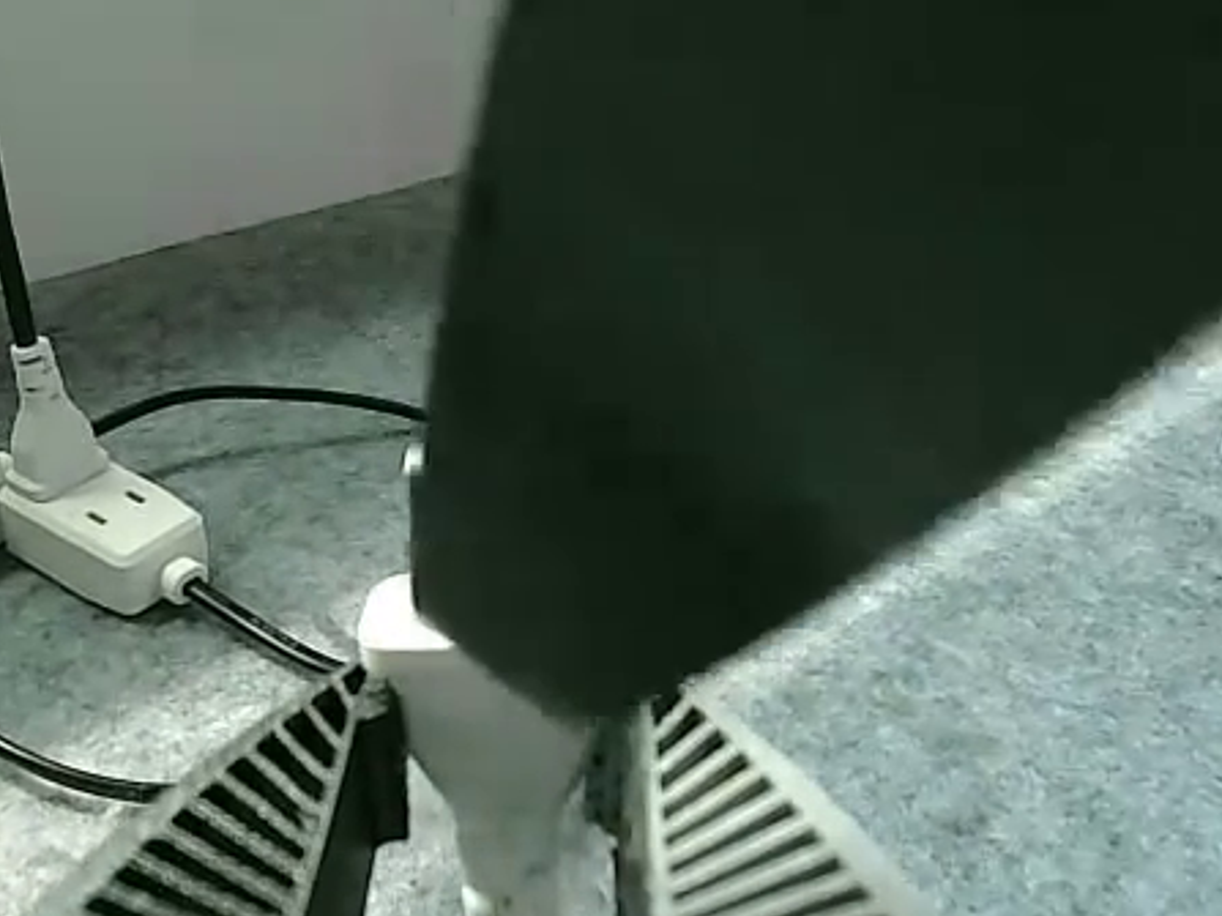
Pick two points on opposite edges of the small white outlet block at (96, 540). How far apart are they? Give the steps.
Physical size ≈ 3.2 cm
Endpoints: (71, 591), (130, 474)
Apparent size = sqrt((130 - 71)^2 + (591 - 474)^2) = 131 px
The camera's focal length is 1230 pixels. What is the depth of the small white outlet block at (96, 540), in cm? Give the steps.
Distance = focal length * physical size / apparent size = 1230 * 3.2 / 131 = 30.0 cm
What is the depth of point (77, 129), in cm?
44.4
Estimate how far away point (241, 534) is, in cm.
32.7
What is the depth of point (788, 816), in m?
0.101
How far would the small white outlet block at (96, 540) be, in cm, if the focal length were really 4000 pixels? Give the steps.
Distance = focal length * physical size / apparent size = 4000 * 3.2 / 131 = 97.7 cm
